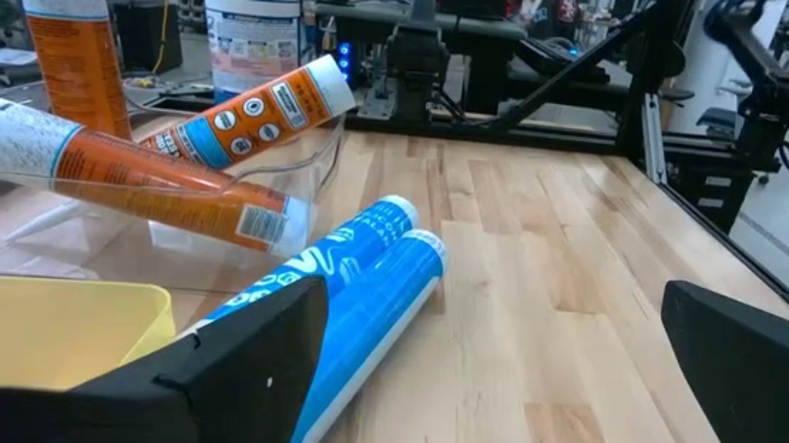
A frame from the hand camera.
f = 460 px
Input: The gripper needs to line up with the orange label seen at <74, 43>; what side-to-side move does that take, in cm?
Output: 29.2 centimetres to the left
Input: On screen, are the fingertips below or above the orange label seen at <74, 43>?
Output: Below
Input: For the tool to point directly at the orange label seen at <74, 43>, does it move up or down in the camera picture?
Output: Up
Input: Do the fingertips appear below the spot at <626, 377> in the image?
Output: No
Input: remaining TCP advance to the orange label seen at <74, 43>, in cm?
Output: 25.9 centimetres
